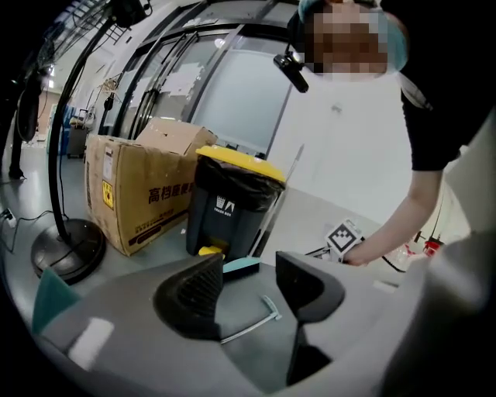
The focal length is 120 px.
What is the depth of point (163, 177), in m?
0.491
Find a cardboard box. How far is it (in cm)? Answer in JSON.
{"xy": [147, 210], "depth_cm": 44.6}
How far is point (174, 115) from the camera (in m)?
1.080
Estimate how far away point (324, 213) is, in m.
0.579
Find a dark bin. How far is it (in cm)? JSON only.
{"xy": [236, 186], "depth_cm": 40.7}
